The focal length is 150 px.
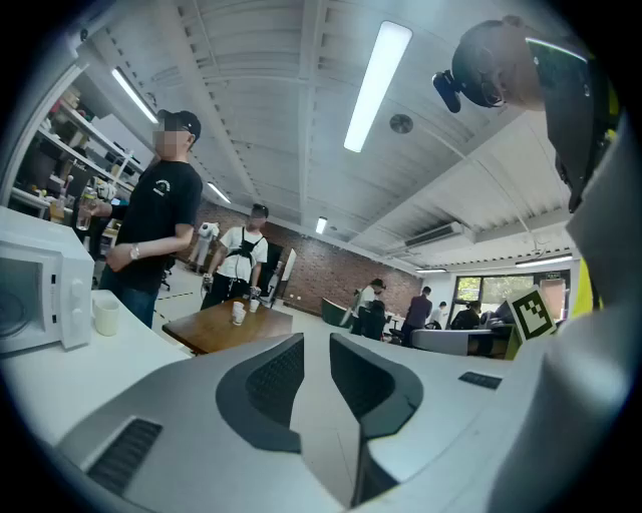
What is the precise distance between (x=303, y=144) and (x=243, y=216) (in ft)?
11.78

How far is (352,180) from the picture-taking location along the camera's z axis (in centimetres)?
241.2

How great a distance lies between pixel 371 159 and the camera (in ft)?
6.00

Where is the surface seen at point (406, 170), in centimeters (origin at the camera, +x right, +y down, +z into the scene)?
(117.9, -119.9, 177.1)

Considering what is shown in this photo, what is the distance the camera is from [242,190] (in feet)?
13.15

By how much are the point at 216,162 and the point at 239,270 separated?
3.24 metres

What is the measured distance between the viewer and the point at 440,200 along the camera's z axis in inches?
78.15

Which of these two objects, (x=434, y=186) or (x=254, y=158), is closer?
(x=434, y=186)

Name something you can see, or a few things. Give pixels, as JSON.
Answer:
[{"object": "cup", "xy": [105, 313]}, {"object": "microwave", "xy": [35, 300]}]

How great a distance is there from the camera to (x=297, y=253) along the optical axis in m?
4.66

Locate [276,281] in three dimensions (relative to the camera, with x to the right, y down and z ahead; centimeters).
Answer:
(-121.5, 64.3, 400.1)

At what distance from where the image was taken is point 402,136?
1.32m

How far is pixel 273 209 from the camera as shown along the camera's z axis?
455.1 cm

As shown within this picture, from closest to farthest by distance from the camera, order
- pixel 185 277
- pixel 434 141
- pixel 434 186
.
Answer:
pixel 434 141 → pixel 434 186 → pixel 185 277

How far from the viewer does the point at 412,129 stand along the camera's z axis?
1.18 metres

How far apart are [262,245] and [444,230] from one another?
3.05 m

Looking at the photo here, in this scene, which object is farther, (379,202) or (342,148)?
(379,202)

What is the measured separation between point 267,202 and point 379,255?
3922 mm
